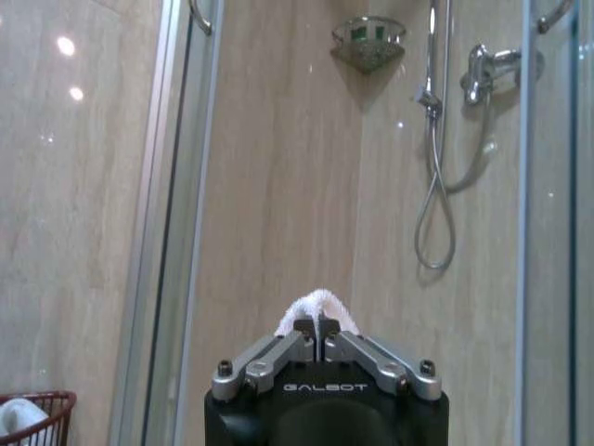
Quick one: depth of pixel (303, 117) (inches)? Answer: I'd say 48.2 in.
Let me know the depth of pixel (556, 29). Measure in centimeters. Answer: Looks like 43.3 cm.
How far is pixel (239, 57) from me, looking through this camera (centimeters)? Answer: About 107.9 cm from the camera.
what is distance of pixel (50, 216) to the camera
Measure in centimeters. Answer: 77.6 cm from the camera.
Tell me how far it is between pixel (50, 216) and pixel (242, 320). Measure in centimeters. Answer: It's about 58.8 cm.
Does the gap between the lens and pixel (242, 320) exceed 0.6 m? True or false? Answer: true
